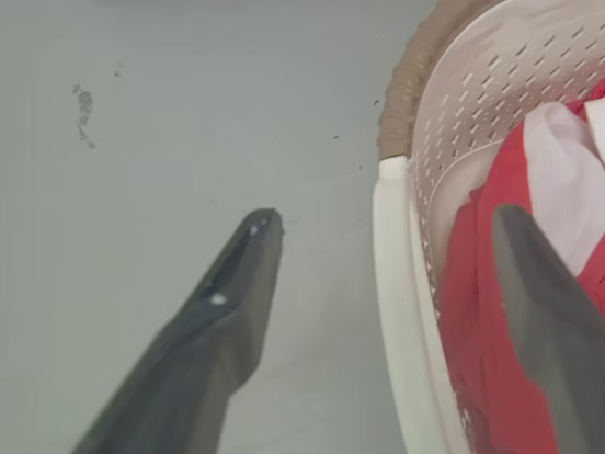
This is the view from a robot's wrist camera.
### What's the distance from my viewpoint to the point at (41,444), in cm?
The camera is 28.6 centimetres from the point at (41,444).

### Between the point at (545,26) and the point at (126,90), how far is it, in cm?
About 22.1 centimetres apart.

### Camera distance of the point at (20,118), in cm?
I'd say 31.6 centimetres.

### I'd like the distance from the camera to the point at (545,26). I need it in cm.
19.1 centimetres or so.

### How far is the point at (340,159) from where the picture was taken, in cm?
27.4 centimetres from the camera.

